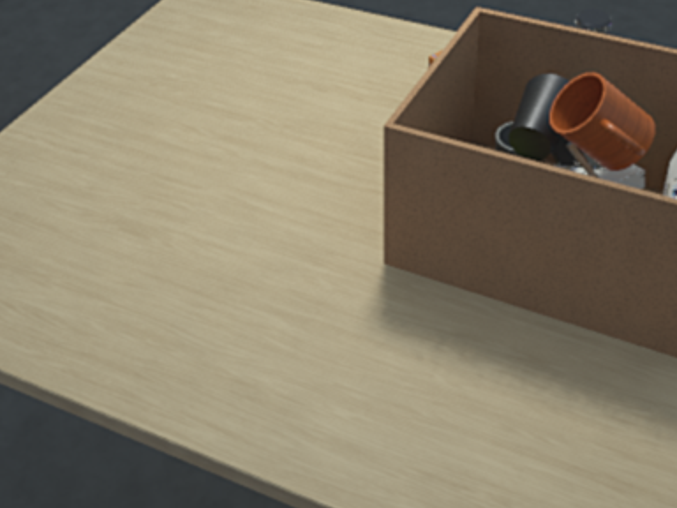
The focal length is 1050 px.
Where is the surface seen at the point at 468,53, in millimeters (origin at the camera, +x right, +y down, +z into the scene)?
(176, -270, 1407)

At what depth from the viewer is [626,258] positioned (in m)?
1.174

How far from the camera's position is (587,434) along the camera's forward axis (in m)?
1.160

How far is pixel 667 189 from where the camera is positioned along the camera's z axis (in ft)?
4.041

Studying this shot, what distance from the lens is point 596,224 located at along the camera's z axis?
116.3 cm

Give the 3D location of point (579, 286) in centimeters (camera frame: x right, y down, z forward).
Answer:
(28.1, 3.7, 123.3)

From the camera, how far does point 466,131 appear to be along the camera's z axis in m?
1.508

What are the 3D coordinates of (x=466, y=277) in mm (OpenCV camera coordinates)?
(159, 29, 1309)

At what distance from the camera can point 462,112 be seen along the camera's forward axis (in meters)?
1.463

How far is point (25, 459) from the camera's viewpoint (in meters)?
2.192

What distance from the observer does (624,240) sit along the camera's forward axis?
3.802 feet

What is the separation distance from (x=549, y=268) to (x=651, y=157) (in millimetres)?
297

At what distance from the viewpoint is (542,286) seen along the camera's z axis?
4.133ft
